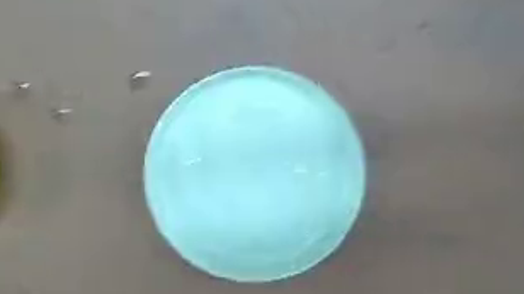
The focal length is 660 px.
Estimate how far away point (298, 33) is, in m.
0.548
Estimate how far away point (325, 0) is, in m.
0.543
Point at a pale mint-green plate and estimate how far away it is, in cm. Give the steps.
Position in the image: (254, 163)
Edge pixels: (145, 174), (364, 174)
Span in the image = 364 - 145 = 219 px
Physical span ≈ 18.4 cm
Depth = focal length · physical span / span in the image = 660 · 18.4 / 219 = 55.5 cm
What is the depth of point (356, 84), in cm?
55.8
